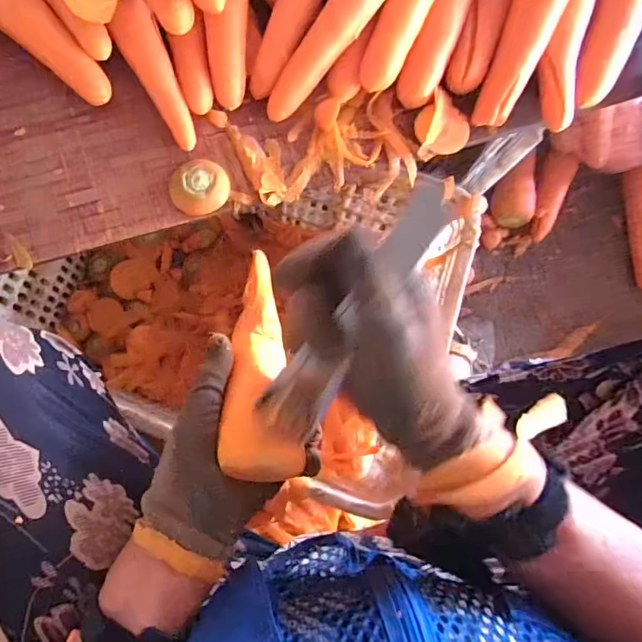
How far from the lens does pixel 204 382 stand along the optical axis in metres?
0.33

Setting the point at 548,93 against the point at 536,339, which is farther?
the point at 536,339

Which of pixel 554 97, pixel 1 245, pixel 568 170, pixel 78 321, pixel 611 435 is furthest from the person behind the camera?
pixel 568 170

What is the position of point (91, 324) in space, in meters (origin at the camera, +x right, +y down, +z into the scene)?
(-0.359, 0.004, 0.702)

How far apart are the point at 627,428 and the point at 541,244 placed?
0.50 meters

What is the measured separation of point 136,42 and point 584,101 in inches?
16.91

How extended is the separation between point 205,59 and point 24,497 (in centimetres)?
40.1

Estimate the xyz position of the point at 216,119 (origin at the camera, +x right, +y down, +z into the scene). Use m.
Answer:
(-0.105, -0.196, 0.453)

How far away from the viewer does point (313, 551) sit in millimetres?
381

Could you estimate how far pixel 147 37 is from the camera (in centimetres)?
42.2

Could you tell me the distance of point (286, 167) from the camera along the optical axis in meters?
0.46

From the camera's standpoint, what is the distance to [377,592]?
0.964ft

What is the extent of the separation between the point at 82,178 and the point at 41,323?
0.31 m

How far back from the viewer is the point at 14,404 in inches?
12.45

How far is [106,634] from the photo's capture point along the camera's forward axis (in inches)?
11.13

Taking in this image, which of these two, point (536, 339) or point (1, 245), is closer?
point (1, 245)

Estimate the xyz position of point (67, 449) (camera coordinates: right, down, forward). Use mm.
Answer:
(-188, 94, 332)

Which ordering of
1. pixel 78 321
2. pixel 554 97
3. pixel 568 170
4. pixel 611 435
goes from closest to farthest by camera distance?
pixel 611 435 < pixel 554 97 < pixel 78 321 < pixel 568 170

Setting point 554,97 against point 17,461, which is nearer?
point 17,461

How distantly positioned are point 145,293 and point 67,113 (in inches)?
13.28

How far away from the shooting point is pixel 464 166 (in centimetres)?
84.9

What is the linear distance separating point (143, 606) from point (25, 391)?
0.550ft

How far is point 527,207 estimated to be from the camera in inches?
33.10
